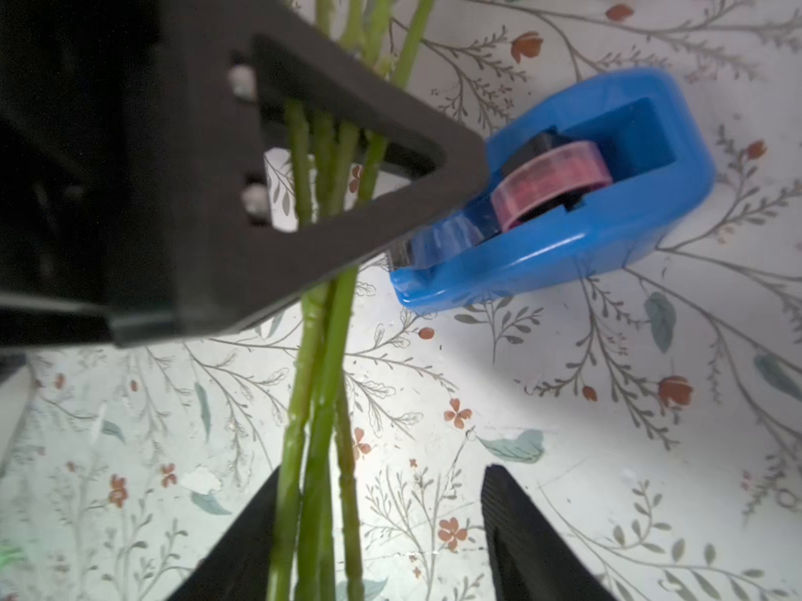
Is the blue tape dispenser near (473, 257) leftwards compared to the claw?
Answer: Nope.
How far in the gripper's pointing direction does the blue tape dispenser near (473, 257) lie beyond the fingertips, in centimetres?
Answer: 5.4
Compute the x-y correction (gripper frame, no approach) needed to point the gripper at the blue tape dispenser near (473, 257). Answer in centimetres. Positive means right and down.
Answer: (2.9, -4.4)
